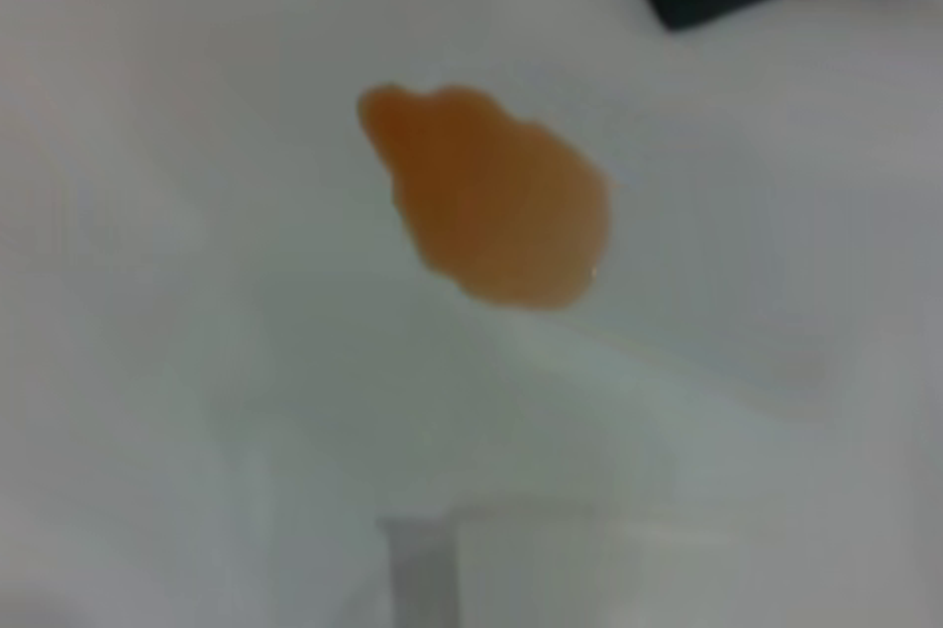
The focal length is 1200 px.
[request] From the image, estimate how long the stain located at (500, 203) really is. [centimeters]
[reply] Around 8.4 cm long.
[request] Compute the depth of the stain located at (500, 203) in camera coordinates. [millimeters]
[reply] About 354 mm.
